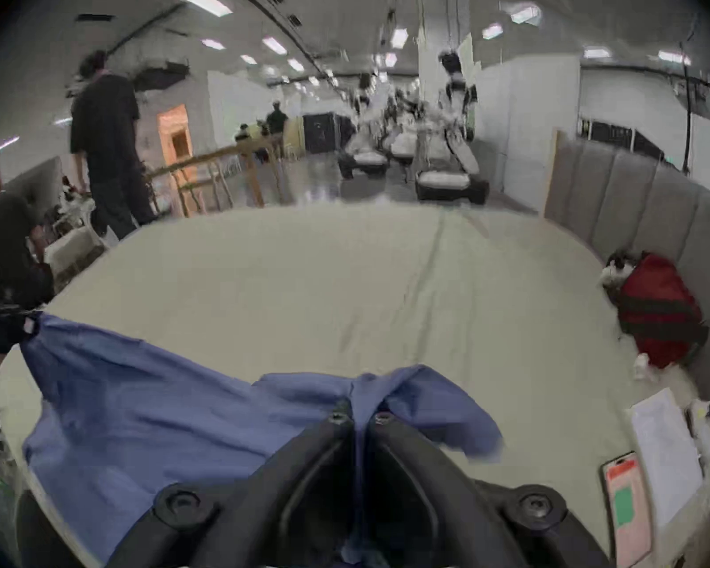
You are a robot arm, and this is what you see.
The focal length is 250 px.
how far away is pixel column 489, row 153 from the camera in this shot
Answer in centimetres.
About 272 centimetres.
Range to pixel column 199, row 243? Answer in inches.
About 28 inches.
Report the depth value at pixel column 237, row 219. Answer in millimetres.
About 872 millimetres.
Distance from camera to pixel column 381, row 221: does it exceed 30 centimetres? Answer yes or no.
Yes.
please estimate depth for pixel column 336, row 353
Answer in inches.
About 13 inches.
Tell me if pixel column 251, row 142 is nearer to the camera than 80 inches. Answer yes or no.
Yes.
